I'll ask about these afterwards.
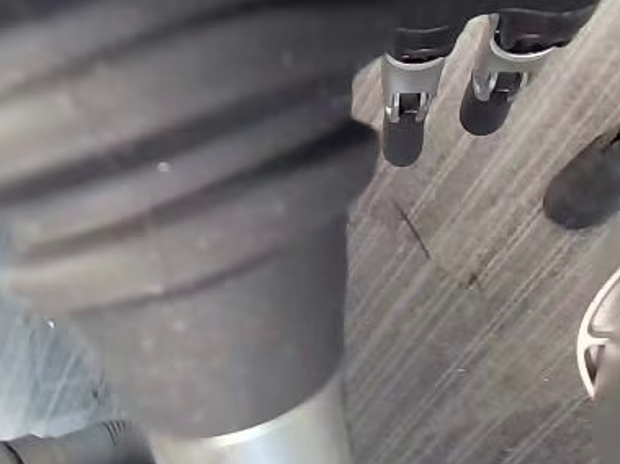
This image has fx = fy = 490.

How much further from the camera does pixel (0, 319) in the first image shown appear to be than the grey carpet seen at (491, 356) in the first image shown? 39.9 centimeters
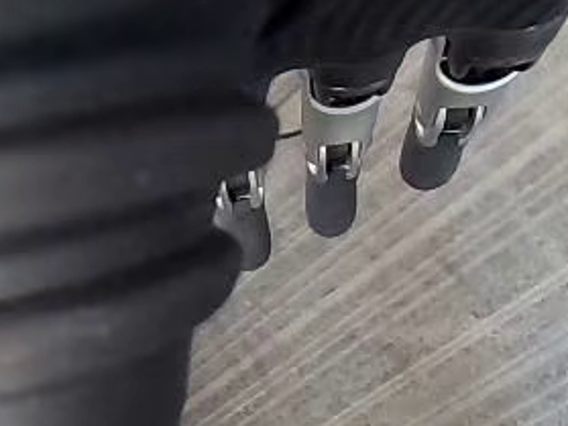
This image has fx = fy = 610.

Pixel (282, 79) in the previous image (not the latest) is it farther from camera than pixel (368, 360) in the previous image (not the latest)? No
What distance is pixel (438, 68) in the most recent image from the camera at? 16.1 centimeters
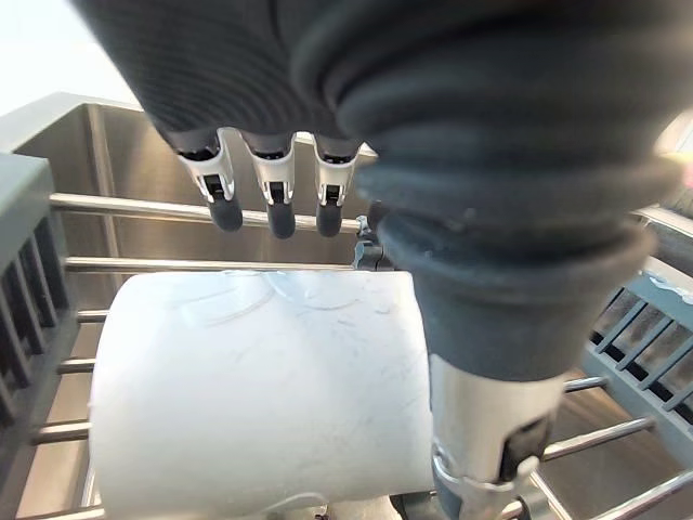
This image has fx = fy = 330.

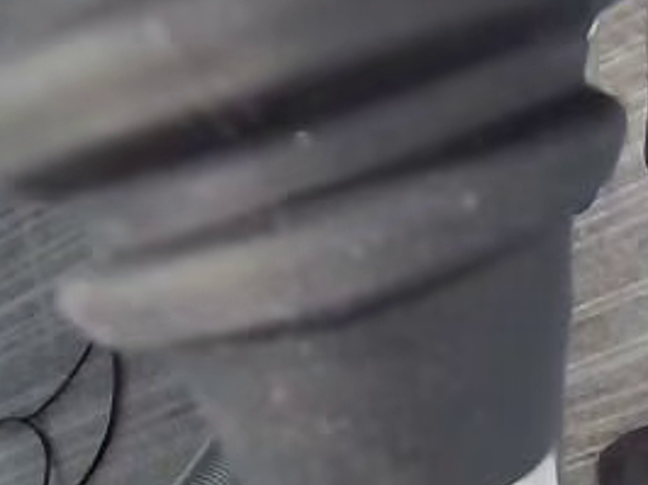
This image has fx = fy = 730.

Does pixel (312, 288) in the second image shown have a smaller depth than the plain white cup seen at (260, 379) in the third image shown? No
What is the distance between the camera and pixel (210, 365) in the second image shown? 66.9 centimeters
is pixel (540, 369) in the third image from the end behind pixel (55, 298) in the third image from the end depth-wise Yes
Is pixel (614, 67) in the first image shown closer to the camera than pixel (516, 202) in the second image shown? Yes
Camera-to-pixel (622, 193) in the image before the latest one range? 5.0 centimeters
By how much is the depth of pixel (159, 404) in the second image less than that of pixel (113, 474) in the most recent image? 69.9 centimeters
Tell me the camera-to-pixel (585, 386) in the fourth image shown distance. 55.2 centimeters
